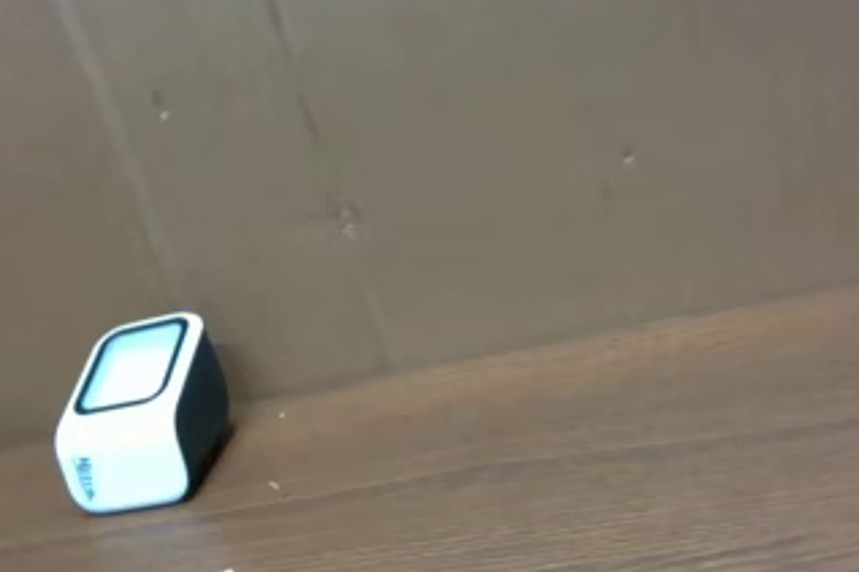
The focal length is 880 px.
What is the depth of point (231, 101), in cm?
59.4
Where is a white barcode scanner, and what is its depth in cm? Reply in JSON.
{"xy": [144, 421], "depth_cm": 55.7}
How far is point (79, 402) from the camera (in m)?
0.590
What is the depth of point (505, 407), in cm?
56.1
